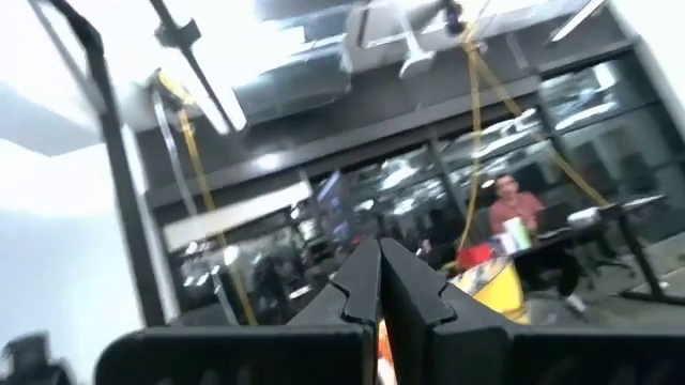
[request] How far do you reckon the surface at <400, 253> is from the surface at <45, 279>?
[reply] 276.2 cm
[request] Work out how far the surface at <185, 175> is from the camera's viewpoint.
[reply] 366.9 cm
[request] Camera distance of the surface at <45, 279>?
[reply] 207.4 cm
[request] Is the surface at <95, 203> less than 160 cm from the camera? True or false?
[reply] false
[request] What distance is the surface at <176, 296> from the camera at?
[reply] 346.9 cm
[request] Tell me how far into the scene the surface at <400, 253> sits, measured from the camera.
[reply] 9.0 cm
